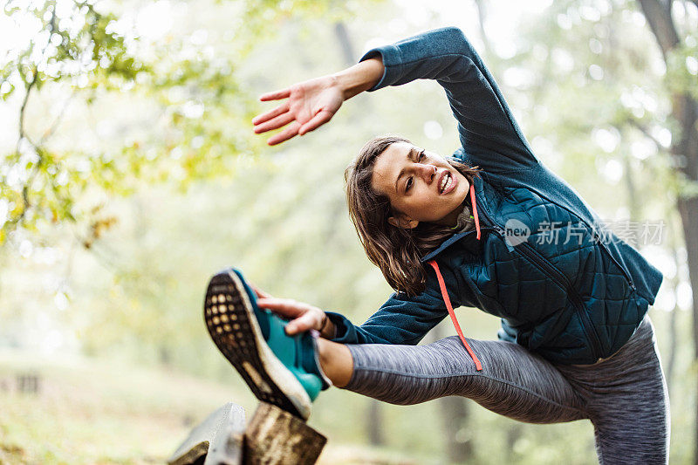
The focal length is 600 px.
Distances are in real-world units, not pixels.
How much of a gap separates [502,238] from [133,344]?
1691 cm

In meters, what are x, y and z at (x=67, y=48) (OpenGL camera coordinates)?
(-1.35, 0.88, -2.87)

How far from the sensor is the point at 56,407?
8.66 m

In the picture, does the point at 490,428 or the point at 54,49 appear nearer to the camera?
the point at 54,49

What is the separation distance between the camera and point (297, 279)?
9117mm

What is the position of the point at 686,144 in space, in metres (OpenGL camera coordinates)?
(3.00, 0.78, -5.32)

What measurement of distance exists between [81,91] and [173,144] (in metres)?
0.81

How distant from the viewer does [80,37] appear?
3014 mm

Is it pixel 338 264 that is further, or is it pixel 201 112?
pixel 338 264

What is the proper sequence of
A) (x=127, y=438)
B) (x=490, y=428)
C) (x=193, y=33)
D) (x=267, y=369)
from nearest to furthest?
(x=267, y=369) < (x=193, y=33) < (x=127, y=438) < (x=490, y=428)

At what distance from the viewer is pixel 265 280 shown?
9.52 metres

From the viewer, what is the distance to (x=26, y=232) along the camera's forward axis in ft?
14.5

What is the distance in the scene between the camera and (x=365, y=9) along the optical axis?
6.35 metres

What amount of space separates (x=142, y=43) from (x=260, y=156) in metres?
1.20

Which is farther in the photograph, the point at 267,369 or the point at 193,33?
the point at 193,33

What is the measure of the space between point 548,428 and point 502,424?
882 mm

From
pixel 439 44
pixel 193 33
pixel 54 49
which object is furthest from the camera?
pixel 193 33

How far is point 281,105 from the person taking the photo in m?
1.58

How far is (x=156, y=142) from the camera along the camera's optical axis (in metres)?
4.83

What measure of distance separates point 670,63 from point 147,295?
15.0ft

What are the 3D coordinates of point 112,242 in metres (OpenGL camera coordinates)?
(-4.77, -0.21, -12.09)

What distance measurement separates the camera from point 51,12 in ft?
9.06

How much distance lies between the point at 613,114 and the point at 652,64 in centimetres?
274
